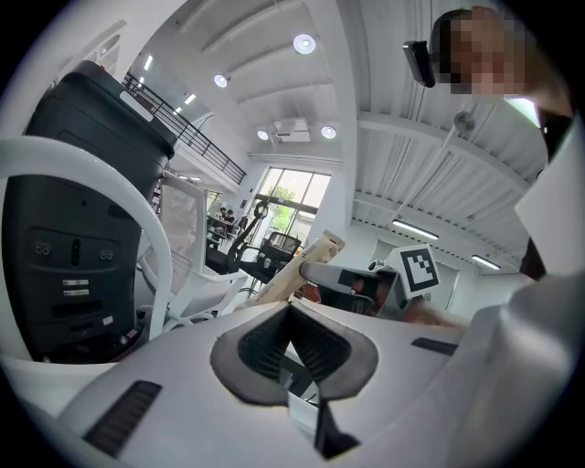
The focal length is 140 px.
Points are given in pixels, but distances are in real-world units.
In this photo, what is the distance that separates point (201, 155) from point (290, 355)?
575.3 cm

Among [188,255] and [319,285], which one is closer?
[319,285]

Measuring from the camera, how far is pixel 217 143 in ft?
14.418

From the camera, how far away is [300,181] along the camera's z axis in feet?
17.347

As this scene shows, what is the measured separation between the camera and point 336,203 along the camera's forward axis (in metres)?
4.492

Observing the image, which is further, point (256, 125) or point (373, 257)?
point (256, 125)

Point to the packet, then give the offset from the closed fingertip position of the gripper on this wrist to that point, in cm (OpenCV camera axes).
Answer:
(304, 257), offset (1.5, -1.9, 9.5)

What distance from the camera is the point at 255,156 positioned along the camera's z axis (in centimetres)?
576.2

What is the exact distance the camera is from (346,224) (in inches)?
165.08

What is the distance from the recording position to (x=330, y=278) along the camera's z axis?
0.556 feet

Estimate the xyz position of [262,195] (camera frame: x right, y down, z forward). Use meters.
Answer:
(-1.146, -1.693, 5.736)

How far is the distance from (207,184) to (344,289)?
7041 mm

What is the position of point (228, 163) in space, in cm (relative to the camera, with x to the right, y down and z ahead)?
(-255.3, -302.0, 517.7)

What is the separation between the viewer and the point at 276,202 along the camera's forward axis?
5.459 metres

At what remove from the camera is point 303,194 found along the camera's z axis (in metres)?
5.141

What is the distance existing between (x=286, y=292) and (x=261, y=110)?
614.3 cm

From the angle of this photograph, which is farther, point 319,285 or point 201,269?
point 201,269

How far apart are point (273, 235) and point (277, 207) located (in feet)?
12.026
